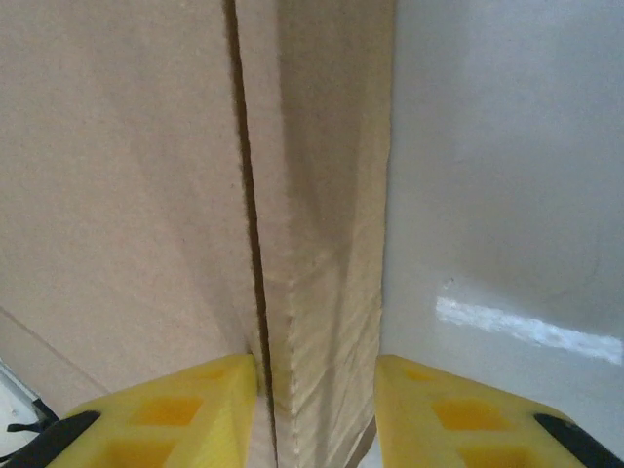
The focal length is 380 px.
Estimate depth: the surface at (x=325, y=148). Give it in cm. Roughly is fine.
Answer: That's 8 centimeters.
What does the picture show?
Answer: A gripper's two yellow fingers are in front of brown cardboard, with a grey surface bearing a white stripe on the right.
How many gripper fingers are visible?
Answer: Two.
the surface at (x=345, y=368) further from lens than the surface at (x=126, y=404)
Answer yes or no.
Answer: Yes.
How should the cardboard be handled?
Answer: Gently, to avoid crushing or tearing it.
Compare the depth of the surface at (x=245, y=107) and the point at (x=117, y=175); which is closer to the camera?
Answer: Going with the surface at (x=245, y=107).
